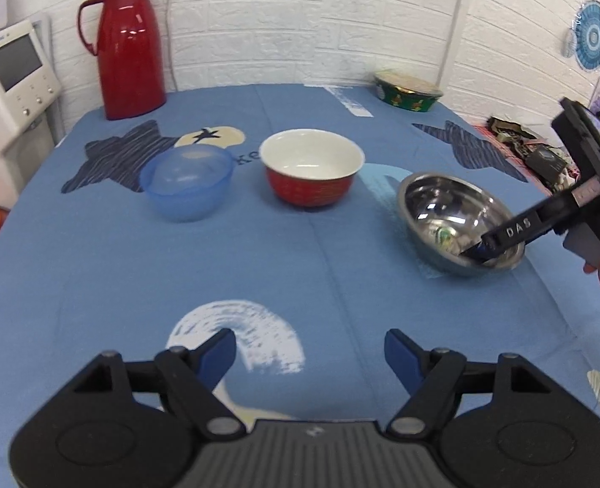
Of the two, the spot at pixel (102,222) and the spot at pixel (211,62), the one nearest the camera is the spot at pixel (102,222).
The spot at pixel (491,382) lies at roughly 81 millimetres from the camera.
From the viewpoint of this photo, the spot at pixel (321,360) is 217 millimetres away.
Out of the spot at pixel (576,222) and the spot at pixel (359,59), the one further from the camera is the spot at pixel (359,59).
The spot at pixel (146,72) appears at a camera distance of 481 millimetres.
